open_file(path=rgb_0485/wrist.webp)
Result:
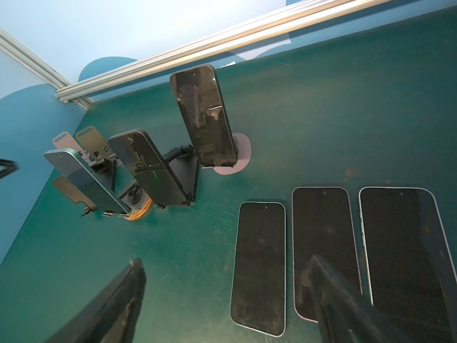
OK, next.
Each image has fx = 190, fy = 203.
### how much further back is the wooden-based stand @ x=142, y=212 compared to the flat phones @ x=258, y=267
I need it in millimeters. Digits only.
116

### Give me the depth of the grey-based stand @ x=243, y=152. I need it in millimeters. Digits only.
361

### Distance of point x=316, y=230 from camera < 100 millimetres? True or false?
False

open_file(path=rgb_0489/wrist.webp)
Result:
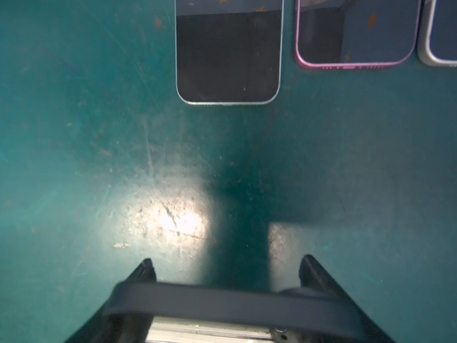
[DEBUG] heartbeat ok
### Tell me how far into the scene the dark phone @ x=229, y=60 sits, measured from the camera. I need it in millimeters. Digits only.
127

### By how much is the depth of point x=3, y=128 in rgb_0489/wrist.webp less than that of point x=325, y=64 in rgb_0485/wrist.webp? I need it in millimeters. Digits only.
217

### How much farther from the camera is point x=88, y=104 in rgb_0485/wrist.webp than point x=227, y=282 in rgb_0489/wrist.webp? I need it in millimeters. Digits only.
559

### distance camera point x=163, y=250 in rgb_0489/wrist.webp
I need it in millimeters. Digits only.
158

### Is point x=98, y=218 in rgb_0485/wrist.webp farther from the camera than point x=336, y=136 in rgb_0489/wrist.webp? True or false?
True

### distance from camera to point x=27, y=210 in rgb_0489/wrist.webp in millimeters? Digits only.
160

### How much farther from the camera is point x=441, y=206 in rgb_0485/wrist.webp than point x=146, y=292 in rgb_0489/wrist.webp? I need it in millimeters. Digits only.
179

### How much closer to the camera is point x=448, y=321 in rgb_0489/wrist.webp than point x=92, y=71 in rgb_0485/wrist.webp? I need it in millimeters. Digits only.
442

